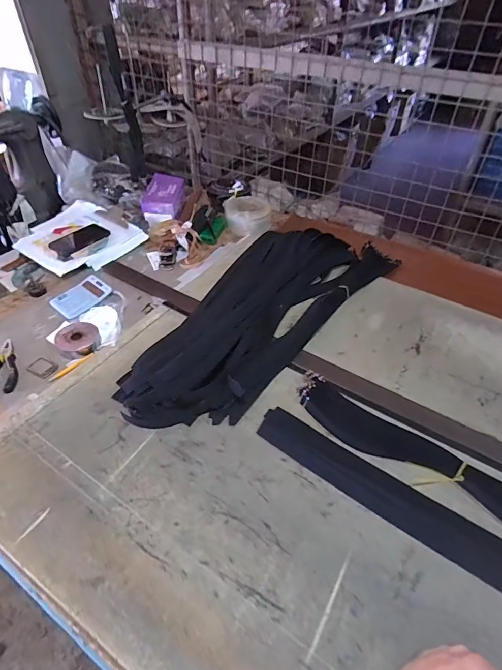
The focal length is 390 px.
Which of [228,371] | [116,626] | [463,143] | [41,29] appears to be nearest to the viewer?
[116,626]

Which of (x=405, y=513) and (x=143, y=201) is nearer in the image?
(x=405, y=513)

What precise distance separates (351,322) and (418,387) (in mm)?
224

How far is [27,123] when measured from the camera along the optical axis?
1.287 m

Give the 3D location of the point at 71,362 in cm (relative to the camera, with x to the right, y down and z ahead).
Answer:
(-39.9, 6.1, 86.9)

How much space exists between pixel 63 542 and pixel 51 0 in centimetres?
171.1

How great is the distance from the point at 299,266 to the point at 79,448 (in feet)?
2.268

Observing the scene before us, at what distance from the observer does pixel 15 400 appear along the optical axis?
804 mm

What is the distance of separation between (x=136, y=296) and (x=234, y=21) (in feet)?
4.084

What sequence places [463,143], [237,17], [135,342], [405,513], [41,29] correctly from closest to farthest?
[405,513], [135,342], [463,143], [41,29], [237,17]

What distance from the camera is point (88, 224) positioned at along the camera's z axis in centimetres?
121.4

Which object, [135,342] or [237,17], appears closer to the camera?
[135,342]

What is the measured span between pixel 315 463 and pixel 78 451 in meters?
0.425

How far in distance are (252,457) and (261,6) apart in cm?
193.7

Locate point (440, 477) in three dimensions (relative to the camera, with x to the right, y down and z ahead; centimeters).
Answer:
(32.9, 24.7, 68.0)

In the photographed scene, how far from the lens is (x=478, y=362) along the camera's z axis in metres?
0.882

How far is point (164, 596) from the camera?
552 millimetres

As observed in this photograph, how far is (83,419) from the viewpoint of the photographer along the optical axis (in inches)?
29.46

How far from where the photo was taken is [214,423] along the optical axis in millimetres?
754

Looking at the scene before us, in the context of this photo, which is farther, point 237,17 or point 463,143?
point 237,17

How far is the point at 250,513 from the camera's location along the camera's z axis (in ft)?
2.085

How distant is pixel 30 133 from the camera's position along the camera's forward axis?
1.302 meters

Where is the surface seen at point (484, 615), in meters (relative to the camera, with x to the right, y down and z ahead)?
(0.325, 0.390, 0.547)
